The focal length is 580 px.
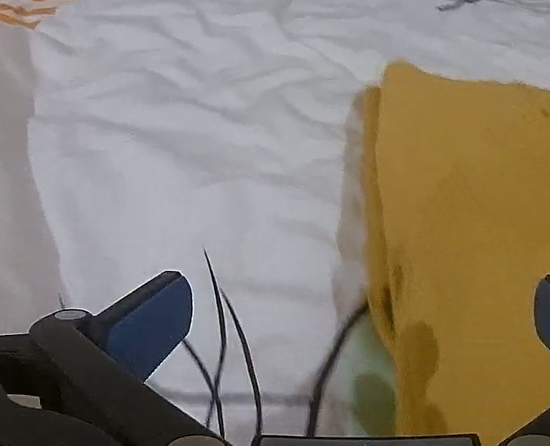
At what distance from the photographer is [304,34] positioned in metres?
0.37

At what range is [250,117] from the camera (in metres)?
0.30

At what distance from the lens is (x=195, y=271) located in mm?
232

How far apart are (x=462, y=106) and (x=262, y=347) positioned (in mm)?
152

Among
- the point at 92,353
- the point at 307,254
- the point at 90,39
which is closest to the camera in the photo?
the point at 92,353

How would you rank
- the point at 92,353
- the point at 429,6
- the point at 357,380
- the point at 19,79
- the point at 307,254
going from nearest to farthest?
1. the point at 92,353
2. the point at 357,380
3. the point at 307,254
4. the point at 19,79
5. the point at 429,6

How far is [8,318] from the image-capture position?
0.616ft

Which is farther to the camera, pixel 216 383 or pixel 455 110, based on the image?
pixel 455 110

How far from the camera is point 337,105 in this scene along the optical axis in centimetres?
31.0

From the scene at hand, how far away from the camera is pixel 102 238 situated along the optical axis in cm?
24.2

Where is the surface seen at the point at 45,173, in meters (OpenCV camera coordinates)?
(-0.112, -0.021, 0.263)

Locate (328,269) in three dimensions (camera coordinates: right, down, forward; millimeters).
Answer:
(21, 19, 231)

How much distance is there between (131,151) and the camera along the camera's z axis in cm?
27.7

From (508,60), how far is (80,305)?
0.30 meters

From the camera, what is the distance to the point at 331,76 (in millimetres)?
332

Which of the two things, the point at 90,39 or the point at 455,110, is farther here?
the point at 90,39

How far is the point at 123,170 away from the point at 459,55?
22.9 centimetres

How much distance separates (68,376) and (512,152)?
0.22m

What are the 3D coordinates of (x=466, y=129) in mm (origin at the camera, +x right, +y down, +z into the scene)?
(89, -43, 254)

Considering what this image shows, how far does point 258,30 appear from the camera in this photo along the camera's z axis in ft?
1.21

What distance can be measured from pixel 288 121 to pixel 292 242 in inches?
3.34

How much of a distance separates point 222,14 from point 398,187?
0.22 meters
